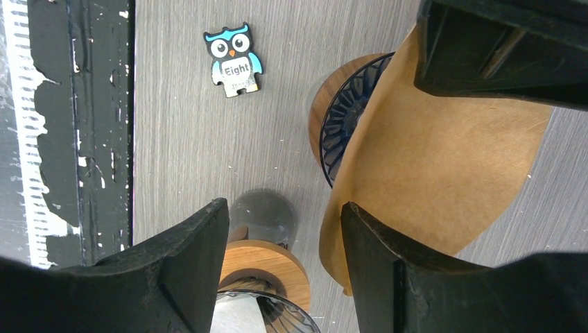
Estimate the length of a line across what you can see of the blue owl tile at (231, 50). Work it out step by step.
Real span ≈ 6.4 cm
Edge pixels: (225, 27), (241, 89)
Apparent span = √((241 − 225)² + (89 − 27)²) = 64 px
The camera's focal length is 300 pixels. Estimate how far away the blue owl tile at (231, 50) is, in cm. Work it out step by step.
Distance from the camera = focal length × real span ÷ apparent span = 300 × 6.4 ÷ 64 = 30.0 cm
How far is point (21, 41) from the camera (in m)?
0.319
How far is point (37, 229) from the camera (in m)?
0.384
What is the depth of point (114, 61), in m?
0.328
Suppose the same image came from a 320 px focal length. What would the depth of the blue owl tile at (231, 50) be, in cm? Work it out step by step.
Distance from the camera = focal length × real span ÷ apparent span = 320 × 6.4 ÷ 64 = 32.0 cm
